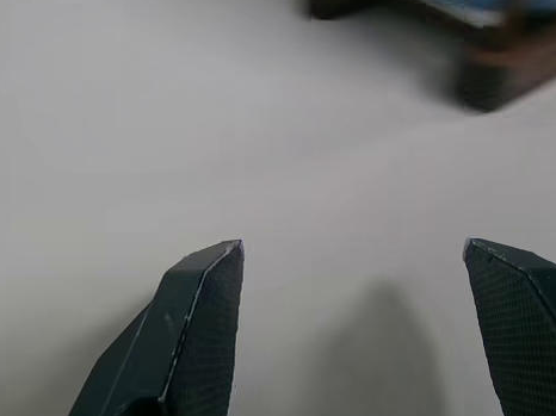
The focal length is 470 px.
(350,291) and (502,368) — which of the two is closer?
(502,368)

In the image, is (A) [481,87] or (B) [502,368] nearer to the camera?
(B) [502,368]

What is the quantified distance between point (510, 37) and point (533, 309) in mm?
119

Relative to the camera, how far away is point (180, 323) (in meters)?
0.068

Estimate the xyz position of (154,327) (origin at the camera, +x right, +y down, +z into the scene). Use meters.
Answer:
(-0.017, 0.017, 0.068)

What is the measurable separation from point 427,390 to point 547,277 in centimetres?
4.1

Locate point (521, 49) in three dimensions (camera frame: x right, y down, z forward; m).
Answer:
(0.084, -0.055, 0.156)

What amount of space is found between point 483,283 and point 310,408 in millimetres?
44

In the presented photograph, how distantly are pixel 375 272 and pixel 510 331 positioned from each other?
0.046m

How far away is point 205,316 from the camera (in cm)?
7.5

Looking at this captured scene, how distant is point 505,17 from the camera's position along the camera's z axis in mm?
153

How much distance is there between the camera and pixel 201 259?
0.086 m

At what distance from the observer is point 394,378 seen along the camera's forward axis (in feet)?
0.334

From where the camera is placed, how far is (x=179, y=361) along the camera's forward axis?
2.49 inches

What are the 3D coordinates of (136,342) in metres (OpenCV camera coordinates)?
(-0.020, 0.019, 0.066)

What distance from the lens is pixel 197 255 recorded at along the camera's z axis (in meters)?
0.089

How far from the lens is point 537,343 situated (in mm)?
68

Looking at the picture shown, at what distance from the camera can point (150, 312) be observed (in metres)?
0.070

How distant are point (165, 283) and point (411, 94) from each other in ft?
0.456

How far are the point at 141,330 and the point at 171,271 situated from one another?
0.013 meters
